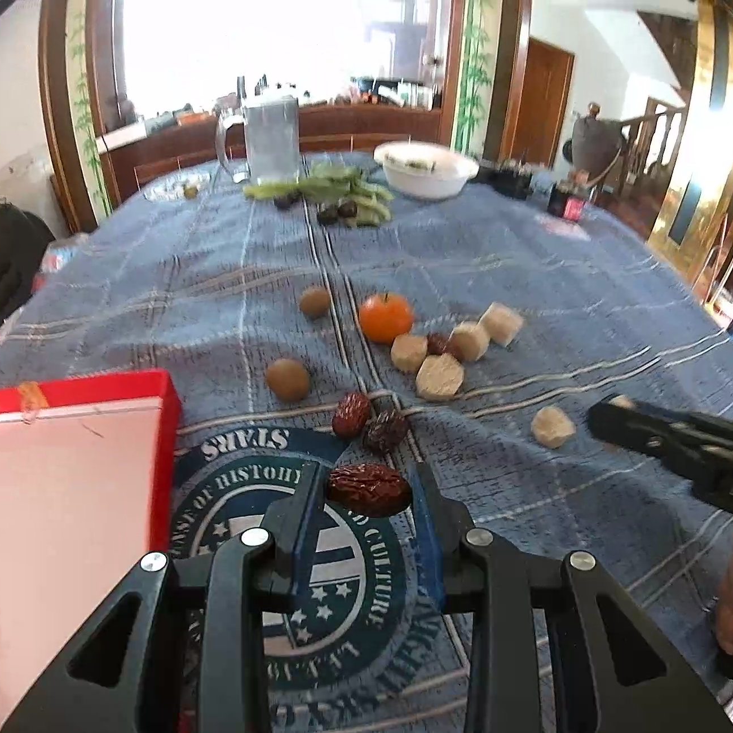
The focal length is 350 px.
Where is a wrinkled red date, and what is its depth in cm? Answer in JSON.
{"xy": [370, 489], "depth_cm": 11.4}
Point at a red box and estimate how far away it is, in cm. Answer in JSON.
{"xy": [89, 389], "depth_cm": 16.7}
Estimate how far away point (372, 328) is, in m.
0.221
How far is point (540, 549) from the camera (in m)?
0.142
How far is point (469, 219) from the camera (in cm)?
37.5
